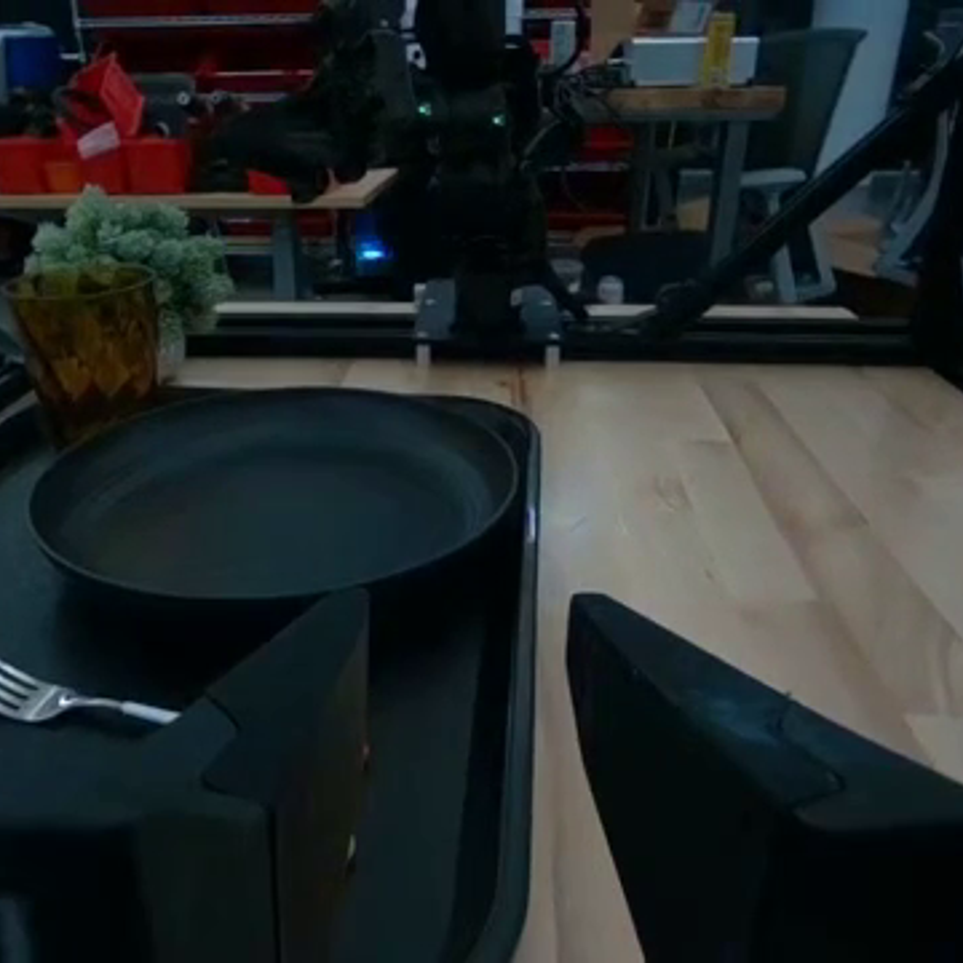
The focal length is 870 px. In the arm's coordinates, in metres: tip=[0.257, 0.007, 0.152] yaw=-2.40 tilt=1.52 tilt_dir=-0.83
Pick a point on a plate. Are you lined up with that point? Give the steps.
Plate: at (271, 496)
Where the gripper would land, going straight down: below the picture
Gap right in the picture ~ -0.090 m
Gap up in the picture ~ 0.368 m
Picture right, in the arm's axes = (cos(yaw), sin(yaw)) = (cos(-2.40), sin(-2.40)) = (-0.737, -0.675)
Picture up, in the arm's axes = (-sin(yaw), cos(yaw)) = (0.675, -0.737)
Move = gap right * picture right + gap up * picture up = -0.090 * (-0.737, -0.675) + 0.368 * (0.675, -0.737) = (0.315, -0.210) m
New position = tip + move = (0.257, 0.007) + (0.315, -0.210) = (0.572, -0.203) m
Length of the move = sqrt(0.315**2 + (-0.210)**2) = 0.379 m
Lined up (within 0.02 m)? 0.379 >= 0.02, so no
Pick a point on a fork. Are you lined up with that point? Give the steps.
Fork: at (38, 699)
Where the gripper would land, going straight down: below the picture
Gap right in the picture ~ -0.158 m
Gap up in the picture ~ 0.192 m
Picture right, in the arm's axes = (cos(yaw), sin(yaw)) = (cos(-2.40), sin(-2.40)) = (-0.737, -0.675)
Picture up, in the arm's axes = (-sin(yaw), cos(yaw)) = (0.675, -0.737)
Move = gap right * picture right + gap up * picture up = -0.158 * (-0.737, -0.675) + 0.192 * (0.675, -0.737) = (0.246, -0.035) m
New position = tip + move = (0.257, 0.007) + (0.246, -0.035) = (0.503, -0.028) m
Length of the move = sqrt(0.246**2 + (-0.035)**2) = 0.248 m
Lined up (within 0.02 m)? 0.248 >= 0.02, so no
